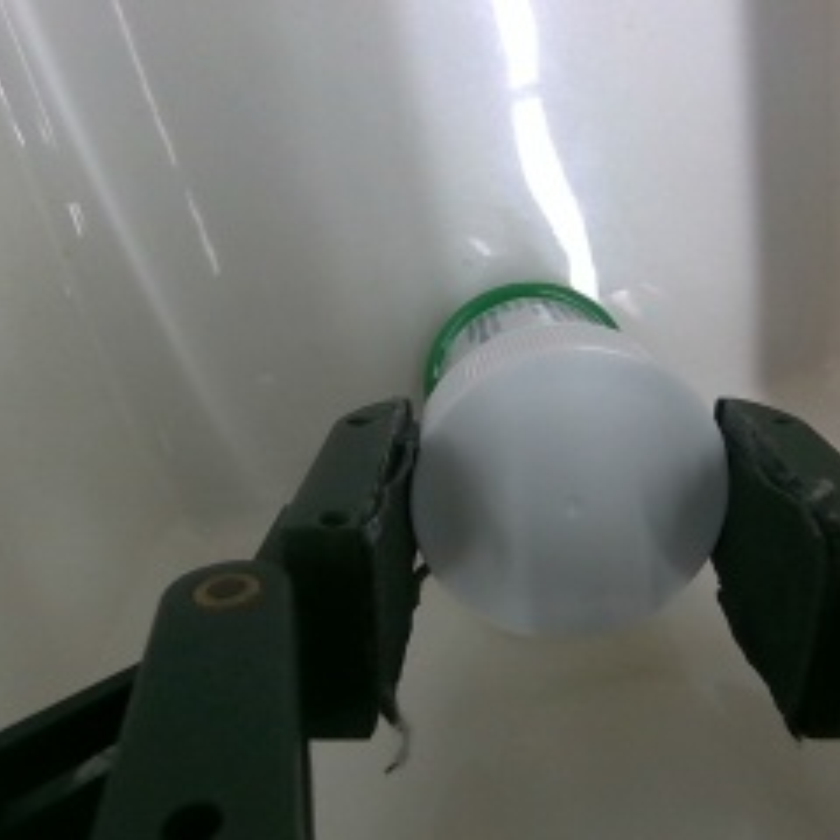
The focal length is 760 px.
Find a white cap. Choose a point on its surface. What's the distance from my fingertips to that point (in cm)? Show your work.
Where the fingertips would meet: at (562, 463), depth: about 11.2 cm
White cap: at (558, 526), depth: about 8.9 cm
Forward = object depth - fingertip depth = 8.9 - 11.2 = -2.3 cm
Right of the fingertips: about -0.2 cm
Down from the fingertips: about 0.6 cm
Straight-line distance = sqrt(forward^2 + right^2 + down^2) = sqrt((-2.3)^2 + (-0.2)^2 + 0.6^2) = 2.4 cm
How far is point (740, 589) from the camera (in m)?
0.09
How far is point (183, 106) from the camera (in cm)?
13.1
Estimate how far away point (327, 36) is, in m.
0.13
